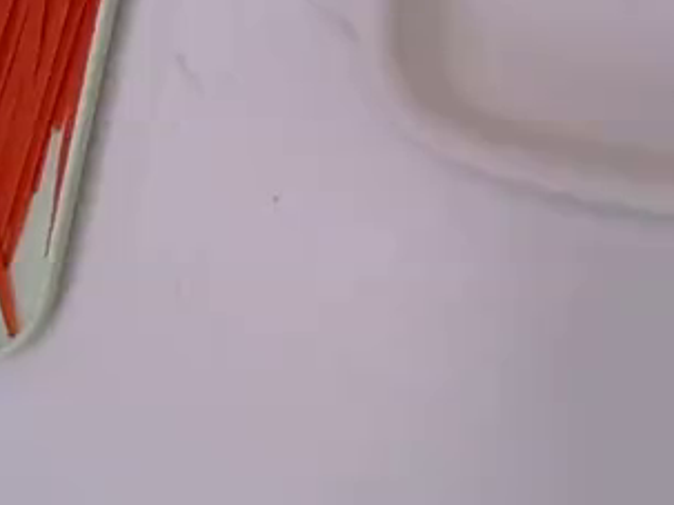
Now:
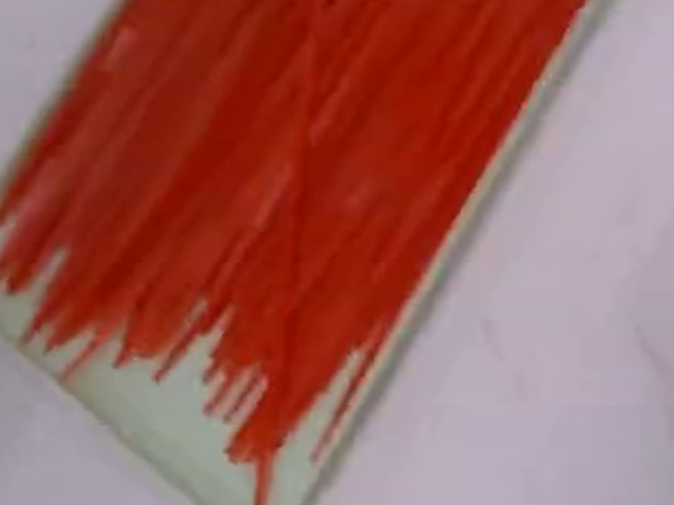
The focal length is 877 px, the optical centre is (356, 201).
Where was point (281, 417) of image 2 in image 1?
[1, 226]
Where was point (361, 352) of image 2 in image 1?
[60, 132]
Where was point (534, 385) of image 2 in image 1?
[242, 102]
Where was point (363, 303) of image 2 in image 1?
[44, 78]
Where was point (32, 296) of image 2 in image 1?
out of view
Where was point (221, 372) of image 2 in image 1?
out of view
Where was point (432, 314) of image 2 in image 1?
[120, 65]
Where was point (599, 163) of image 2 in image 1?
out of view
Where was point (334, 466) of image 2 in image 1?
[71, 255]
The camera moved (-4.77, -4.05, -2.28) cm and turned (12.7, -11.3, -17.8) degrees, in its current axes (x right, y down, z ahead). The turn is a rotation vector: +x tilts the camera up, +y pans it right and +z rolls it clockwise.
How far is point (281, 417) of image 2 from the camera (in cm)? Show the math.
Same point in image 1: (1, 226)
Lens distortion: small
Corrected for the turn = (1, 226) rotated by (-12.7, 11.3, 17.8) degrees = (163, 334)
Disparity in x = 163 - 281 = -118 px
Pixels from centre = 163 - 356 = -193 px
Depth = (focal length × move right - pixels from centre × move ahead) / disparity = (877 × (-4.77) - (-193) × (-2.28)) / (-118) = (-4183.29 - 440.04) / (-118) = -4623.33 / (-118) = 39.2 cm
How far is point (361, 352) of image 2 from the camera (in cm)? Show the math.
Same point in image 1: (60, 132)
Lens distortion: small
Corrected for the turn = (60, 132) rotated by (-12.7, 11.3, 17.8) degrees = (245, 266)
Disparity in x = 245 - 361 = -116 px
Pixels from centre = 245 - 356 = -111 px
Depth = (focal length × move right - pixels from centre × move ahead) / disparity = (877 × (-4.77) - (-111) × (-2.28)) / (-116) = (-4183.29 - 253.08) / (-116) = -4436.37 / (-116) = 38.2 cm
